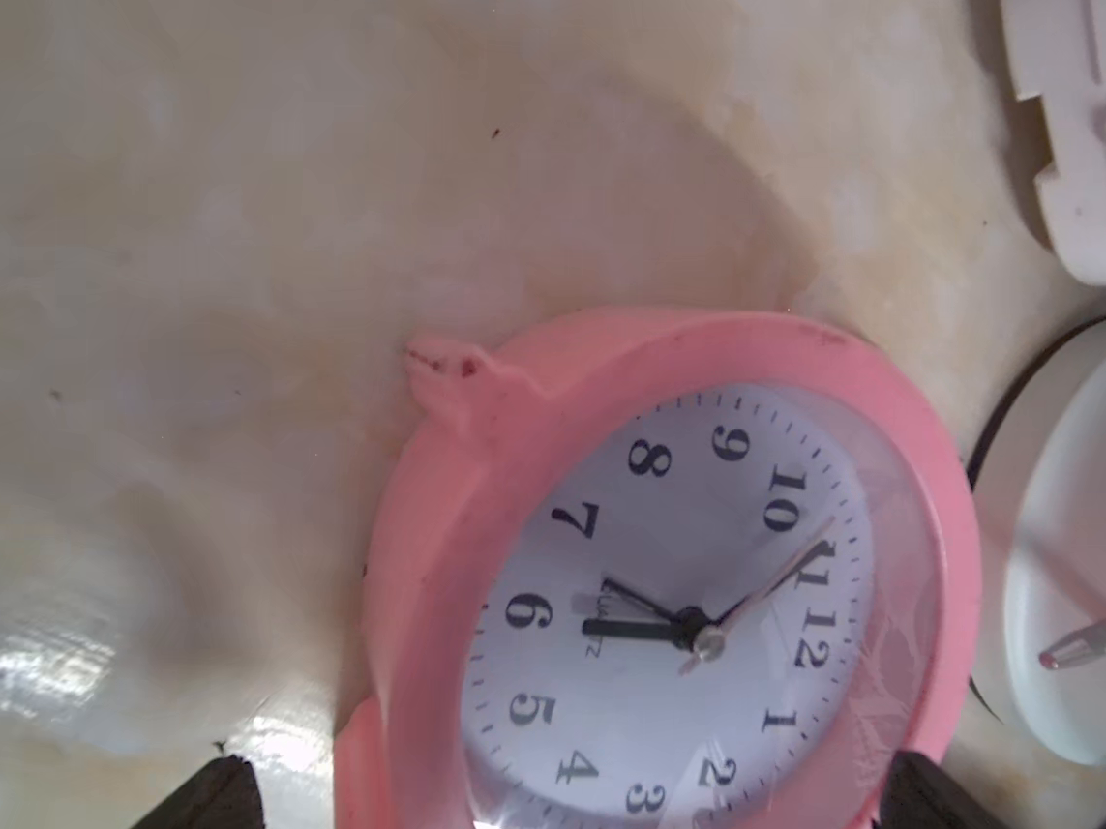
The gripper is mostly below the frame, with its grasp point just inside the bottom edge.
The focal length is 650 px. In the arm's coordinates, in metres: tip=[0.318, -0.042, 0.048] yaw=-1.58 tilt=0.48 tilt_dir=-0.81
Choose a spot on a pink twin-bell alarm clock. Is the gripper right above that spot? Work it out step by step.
Pink twin-bell alarm clock: pixel (668, 637)
Going straight down, the gripper lands at: (495, 678)
Error right in the picture ≈ 0.020 m
Error up in the picture ≈ 0.018 m
Picture right, in the arm's axes = (cos(yaw), sin(yaw)) = (cos(-1.58), sin(-1.58)) = (-0.009, -1.000)
Picture up, in the arm's axes = (-sin(yaw), cos(yaw)) = (1.000, -0.009)
Move = error right * picture right + error up * picture up = 0.020 * (-0.009, -1.000) + 0.018 * (1.000, -0.009) = (0.018, -0.020) m
Target = tip + move = (0.318, -0.042) + (0.018, -0.020) = (0.336, -0.062) m
Length of the move = sqrt(0.018^2 + (-0.020)^2) = 0.027 m
Lined up (within 0.02 m)? 0.027 >= 0.02, so no
